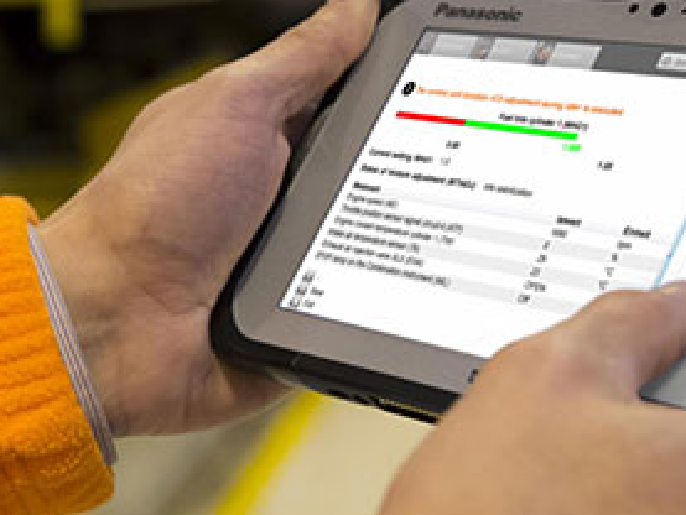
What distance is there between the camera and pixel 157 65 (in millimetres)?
4898

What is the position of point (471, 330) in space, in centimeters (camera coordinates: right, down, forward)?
(10, 5, 107)

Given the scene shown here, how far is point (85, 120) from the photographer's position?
501 cm

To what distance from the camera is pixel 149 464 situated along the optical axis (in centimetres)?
299

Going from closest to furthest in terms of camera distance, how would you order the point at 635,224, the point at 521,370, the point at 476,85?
1. the point at 521,370
2. the point at 635,224
3. the point at 476,85

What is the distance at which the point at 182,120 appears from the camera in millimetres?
1342

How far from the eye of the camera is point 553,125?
1.15 m

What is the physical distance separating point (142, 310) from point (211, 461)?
210cm

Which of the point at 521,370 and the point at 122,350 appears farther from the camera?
the point at 122,350

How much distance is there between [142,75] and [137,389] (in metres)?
3.75

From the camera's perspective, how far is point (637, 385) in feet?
2.69

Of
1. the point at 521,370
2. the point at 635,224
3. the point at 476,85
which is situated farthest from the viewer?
the point at 476,85

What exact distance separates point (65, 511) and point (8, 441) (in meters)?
0.10

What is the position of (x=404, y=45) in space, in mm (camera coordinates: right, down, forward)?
(57, -197, 1310)

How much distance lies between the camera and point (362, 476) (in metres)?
3.39

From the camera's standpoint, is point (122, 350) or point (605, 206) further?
point (122, 350)

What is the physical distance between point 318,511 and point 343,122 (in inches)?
80.9

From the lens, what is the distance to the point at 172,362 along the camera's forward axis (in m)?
1.30

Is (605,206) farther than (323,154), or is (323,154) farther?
(323,154)

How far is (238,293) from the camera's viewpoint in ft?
4.11

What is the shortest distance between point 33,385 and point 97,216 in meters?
0.24

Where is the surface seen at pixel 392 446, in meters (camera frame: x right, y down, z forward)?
(0.12, 0.47, 3.51)

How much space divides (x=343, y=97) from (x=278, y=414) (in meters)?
2.60
